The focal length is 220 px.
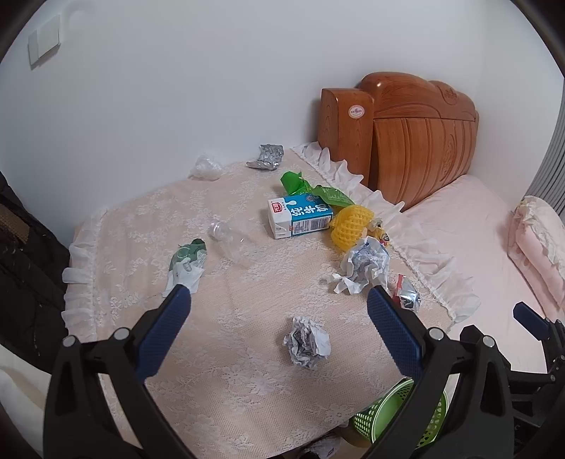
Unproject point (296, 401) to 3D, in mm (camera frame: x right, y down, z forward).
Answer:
(22, 213, 209)

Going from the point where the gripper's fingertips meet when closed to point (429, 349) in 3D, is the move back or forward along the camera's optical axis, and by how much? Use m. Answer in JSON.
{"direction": "back", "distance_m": 0.074}

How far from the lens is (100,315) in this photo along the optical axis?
0.880 feet

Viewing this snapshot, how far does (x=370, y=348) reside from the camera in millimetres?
250

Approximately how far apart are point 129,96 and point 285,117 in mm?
396

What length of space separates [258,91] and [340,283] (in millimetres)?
457

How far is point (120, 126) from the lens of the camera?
0.342 metres

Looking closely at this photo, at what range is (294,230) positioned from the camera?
1.243ft

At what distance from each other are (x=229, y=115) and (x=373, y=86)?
1.355 ft

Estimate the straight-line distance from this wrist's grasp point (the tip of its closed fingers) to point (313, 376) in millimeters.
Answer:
188

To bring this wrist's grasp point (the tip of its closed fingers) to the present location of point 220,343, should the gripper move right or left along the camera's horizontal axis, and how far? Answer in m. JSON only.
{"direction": "left", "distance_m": 0.080}

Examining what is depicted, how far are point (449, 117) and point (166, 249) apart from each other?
1.241 meters

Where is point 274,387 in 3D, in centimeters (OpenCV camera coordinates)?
(-0.6, 19.9, 22.3)

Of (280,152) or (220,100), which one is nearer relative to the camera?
(220,100)

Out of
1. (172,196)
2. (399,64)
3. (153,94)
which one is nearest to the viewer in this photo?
(153,94)

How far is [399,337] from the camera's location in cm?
7.2

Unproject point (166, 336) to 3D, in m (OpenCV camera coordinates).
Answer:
(-0.049, 0.047, 0.078)

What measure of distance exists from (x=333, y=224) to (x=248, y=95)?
359 mm

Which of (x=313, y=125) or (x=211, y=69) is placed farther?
(x=313, y=125)

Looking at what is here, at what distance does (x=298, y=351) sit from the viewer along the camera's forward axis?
0.763 ft

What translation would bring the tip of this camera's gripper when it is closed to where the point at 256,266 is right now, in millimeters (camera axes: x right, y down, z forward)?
(-36, 23, 219)

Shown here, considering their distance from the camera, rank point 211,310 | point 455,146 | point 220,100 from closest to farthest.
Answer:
point 211,310 < point 220,100 < point 455,146

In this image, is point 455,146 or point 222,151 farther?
point 455,146

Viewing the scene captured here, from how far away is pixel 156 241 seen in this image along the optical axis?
1.255 ft

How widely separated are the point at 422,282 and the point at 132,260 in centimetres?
53.4

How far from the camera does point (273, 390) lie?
0.220 metres

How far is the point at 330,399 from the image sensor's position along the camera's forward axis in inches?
8.18
